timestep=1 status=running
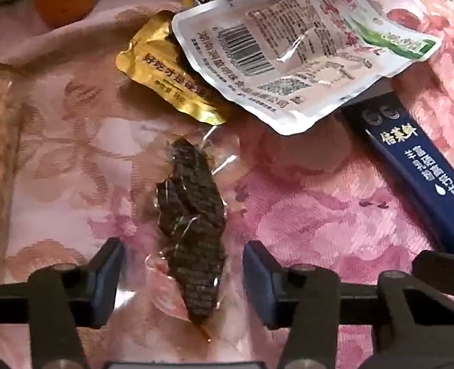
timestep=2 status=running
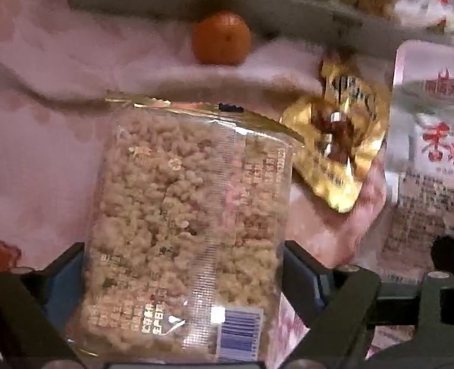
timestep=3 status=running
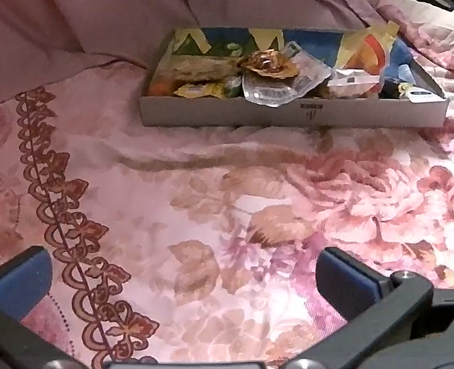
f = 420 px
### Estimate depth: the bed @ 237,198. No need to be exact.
Roughly 36 cm.

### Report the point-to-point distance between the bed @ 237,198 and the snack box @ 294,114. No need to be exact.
I'd say 13 cm.

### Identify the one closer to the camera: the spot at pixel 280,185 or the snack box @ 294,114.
The spot at pixel 280,185 is nearer the lens.

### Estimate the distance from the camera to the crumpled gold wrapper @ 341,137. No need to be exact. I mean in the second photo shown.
Looks like 24 cm.

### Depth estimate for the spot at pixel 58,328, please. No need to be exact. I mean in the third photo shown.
The depth is 25 cm.

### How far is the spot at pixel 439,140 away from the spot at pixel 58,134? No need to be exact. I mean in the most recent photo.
Just about 44 cm.

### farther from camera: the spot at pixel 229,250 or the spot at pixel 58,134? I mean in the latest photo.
The spot at pixel 58,134, it's more distant.

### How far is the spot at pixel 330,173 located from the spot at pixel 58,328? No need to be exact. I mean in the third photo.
My estimate is 27 cm.

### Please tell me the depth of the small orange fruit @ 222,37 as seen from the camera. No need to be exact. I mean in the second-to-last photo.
Roughly 23 cm.

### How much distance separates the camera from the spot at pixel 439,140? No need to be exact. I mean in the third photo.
It's about 46 cm away.

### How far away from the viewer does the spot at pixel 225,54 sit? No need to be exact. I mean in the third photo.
Maybe 60 cm.

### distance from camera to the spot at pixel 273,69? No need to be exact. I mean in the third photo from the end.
The spot at pixel 273,69 sits about 21 cm away.

